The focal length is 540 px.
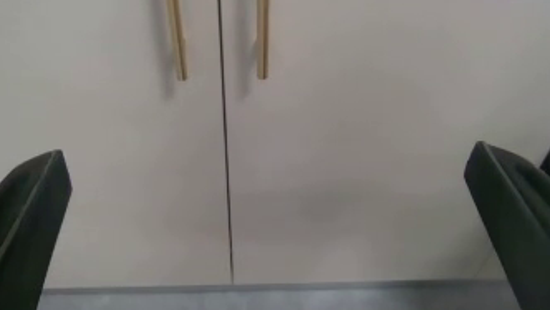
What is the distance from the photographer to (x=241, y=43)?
522 mm

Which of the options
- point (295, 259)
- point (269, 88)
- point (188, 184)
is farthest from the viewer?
point (295, 259)

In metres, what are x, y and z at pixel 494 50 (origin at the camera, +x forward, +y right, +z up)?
(0.554, 0.213, 0.102)

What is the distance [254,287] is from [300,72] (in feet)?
1.769

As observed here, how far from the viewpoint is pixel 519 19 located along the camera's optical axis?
530 mm

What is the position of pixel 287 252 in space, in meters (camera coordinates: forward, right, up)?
(0.799, 0.016, -0.146)

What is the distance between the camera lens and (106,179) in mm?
647

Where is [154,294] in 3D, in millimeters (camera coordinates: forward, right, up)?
(957, -222, -255)

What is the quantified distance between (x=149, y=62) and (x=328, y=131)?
0.214 metres

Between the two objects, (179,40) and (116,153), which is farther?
(116,153)

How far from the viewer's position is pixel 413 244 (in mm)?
802

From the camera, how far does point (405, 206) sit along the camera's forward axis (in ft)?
2.396

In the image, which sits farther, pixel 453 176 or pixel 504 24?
pixel 453 176

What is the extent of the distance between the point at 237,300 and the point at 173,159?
419 mm

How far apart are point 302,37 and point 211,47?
8.7 centimetres

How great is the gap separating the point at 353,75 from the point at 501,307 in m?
0.635

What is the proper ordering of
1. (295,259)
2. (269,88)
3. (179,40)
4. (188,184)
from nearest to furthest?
(179,40) → (269,88) → (188,184) → (295,259)

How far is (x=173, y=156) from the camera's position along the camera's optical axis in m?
0.626

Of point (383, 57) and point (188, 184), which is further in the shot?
point (188, 184)

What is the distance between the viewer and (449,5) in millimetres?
512

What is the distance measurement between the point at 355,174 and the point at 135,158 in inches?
10.60

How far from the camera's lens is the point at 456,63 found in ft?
1.843

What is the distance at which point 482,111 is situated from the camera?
2.011 feet
